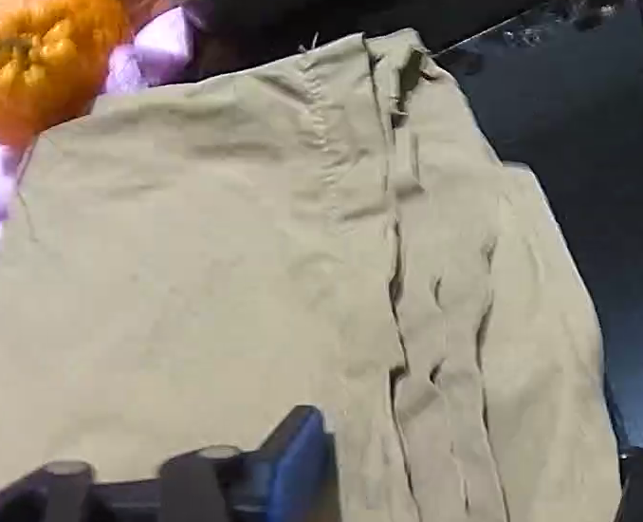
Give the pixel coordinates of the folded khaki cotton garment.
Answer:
(261, 283)

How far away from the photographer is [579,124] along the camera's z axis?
8.84 inches

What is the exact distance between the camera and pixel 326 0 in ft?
1.066

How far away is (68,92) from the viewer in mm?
298

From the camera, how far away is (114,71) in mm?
308

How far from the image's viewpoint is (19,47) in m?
0.281

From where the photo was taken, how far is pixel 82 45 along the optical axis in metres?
0.292

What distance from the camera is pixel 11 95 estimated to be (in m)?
0.289

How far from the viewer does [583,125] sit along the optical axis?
0.734 ft
